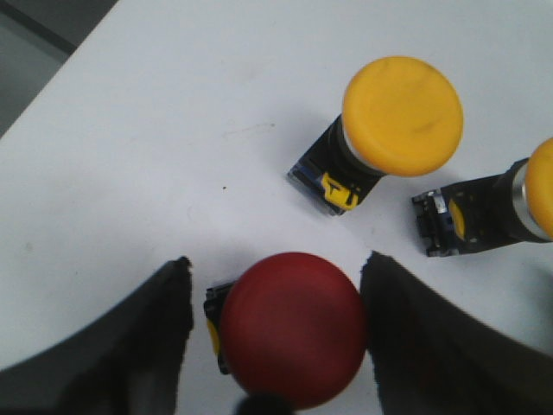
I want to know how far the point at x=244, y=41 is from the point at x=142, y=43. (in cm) 4.7 cm
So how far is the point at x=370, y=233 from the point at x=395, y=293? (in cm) 9.8 cm
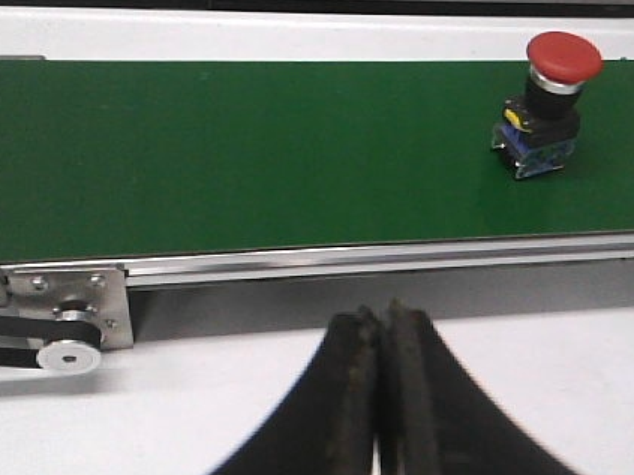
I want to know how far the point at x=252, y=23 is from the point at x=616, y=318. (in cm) 35.8 cm
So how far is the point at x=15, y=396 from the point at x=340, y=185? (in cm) 19.0 cm
